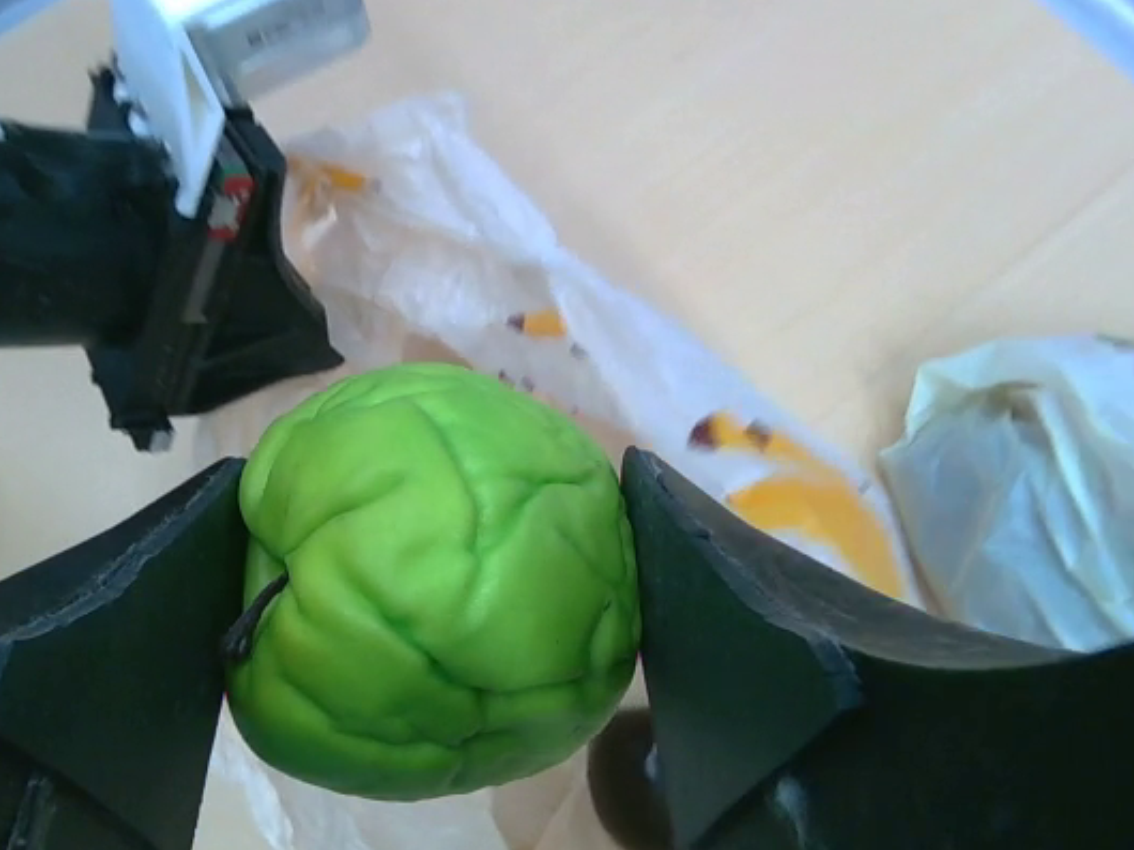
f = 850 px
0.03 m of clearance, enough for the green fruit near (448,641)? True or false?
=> False
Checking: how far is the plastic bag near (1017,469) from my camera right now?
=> Approx. 35 cm
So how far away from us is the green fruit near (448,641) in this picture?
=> Approx. 10 cm
